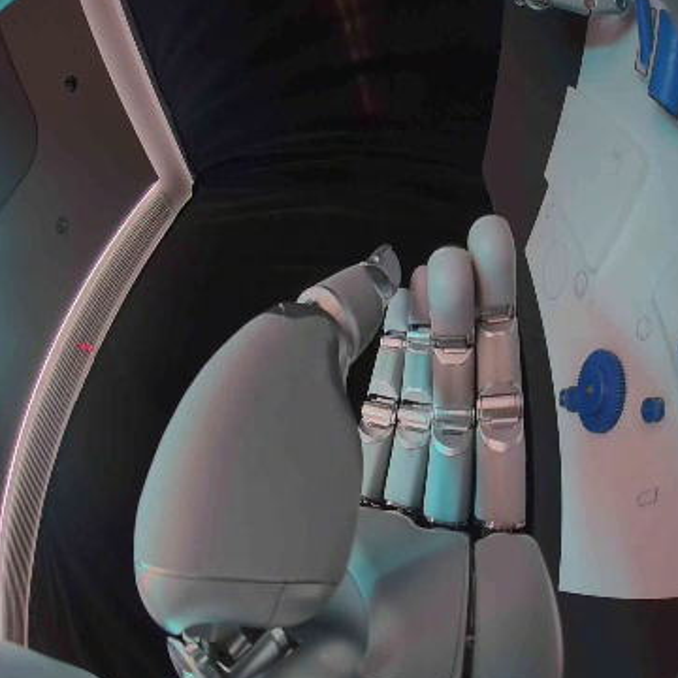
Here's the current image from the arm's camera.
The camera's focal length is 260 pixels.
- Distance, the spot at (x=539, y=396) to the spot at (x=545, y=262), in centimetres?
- Around 15.1 centimetres, point to point.
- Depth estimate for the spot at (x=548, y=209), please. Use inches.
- Approximately 10.4 inches.
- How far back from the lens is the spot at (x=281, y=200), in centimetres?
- It's 105.0 centimetres away.
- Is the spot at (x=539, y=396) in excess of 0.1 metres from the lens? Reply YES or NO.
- YES
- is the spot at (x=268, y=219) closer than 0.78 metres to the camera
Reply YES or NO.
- NO
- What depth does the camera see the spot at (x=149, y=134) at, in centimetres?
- Roughly 104.9 centimetres.
